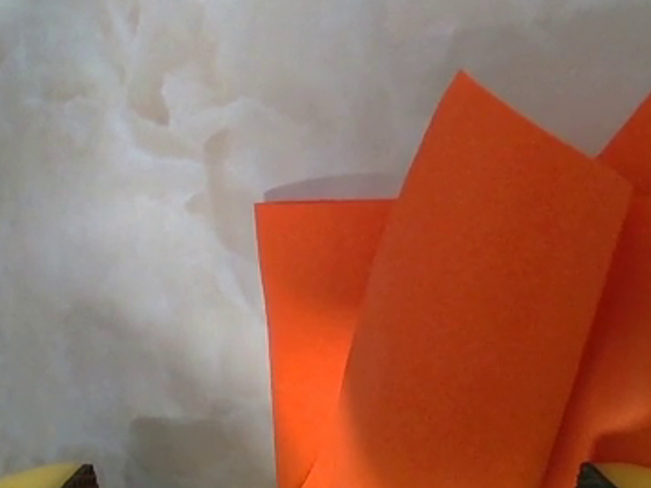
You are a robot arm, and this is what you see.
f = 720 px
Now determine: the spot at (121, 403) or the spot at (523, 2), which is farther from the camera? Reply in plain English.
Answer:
Of the two, the spot at (121, 403) and the spot at (523, 2), the farther is the spot at (121, 403).
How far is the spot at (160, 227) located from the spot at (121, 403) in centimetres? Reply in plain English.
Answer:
distance from the spot at (160, 227) to the spot at (121, 403) is roughly 4.7 cm
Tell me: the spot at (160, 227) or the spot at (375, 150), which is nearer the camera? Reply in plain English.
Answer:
From the camera's viewpoint, the closer of the spot at (160, 227) and the spot at (375, 150) is the spot at (375, 150).
